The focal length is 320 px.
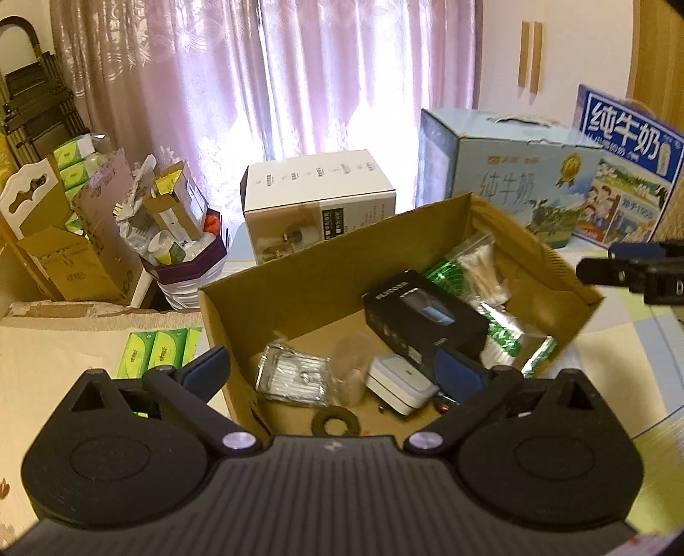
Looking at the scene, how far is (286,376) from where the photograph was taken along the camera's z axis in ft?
1.066

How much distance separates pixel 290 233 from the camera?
36.9 cm

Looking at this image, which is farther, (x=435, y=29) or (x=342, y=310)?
(x=435, y=29)

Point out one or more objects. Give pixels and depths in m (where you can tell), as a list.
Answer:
- black ring [336, 424]
- white case [402, 382]: 0.281 m
- foil pack [296, 377]: 0.325 m
- black shaver box [423, 315]: 0.320 m
- white product box [318, 200]: 0.349 m
- clear cup [349, 368]

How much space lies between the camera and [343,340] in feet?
1.203

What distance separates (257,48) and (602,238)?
1215mm

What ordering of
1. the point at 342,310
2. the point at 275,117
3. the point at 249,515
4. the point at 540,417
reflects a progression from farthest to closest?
the point at 275,117 > the point at 342,310 > the point at 540,417 > the point at 249,515

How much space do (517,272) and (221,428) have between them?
36.3cm

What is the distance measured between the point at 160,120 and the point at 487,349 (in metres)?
1.400

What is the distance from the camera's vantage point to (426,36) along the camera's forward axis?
3.052 ft

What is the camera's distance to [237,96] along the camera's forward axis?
42.04 inches

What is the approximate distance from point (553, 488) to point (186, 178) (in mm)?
988

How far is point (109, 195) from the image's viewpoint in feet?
2.590

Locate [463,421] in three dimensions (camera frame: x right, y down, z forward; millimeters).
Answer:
(31, 35, 67)

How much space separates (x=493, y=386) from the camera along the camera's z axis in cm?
8.1

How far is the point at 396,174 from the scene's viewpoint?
1.374 meters

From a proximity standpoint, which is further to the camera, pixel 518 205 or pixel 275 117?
pixel 275 117

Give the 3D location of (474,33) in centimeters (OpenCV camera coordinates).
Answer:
(53.5, -92.9, 87.6)
